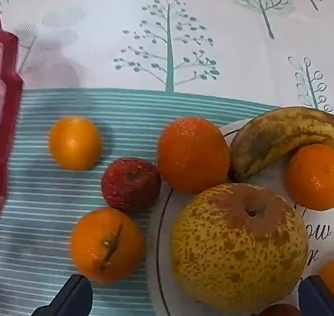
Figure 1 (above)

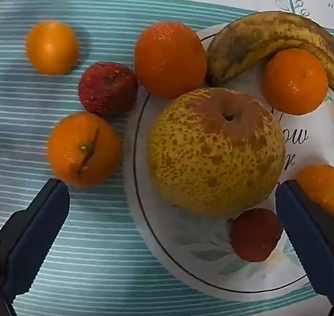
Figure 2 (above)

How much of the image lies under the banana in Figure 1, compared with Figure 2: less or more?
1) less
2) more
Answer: 1
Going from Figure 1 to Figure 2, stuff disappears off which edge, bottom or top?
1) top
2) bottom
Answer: 1
